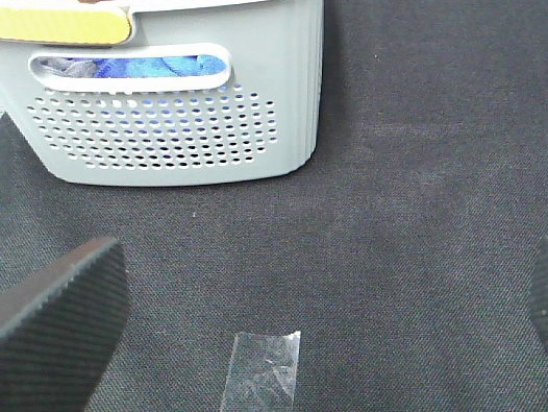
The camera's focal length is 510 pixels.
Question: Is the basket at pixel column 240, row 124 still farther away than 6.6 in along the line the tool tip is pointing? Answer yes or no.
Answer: Yes.

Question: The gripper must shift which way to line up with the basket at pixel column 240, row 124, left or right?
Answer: left

